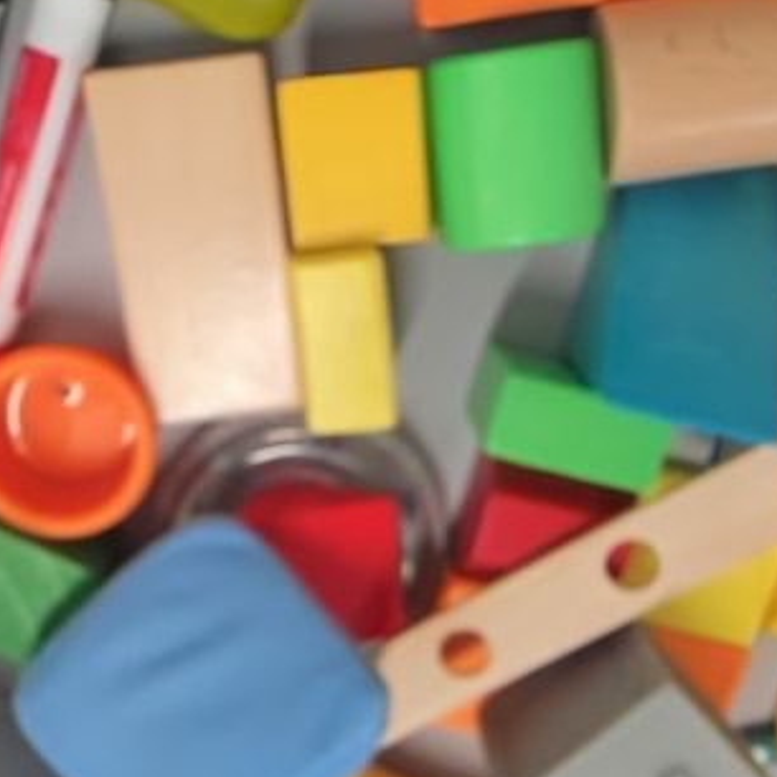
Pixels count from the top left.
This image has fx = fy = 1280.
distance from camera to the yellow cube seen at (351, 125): 31.3 centimetres
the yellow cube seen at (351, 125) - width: 3.4 centimetres
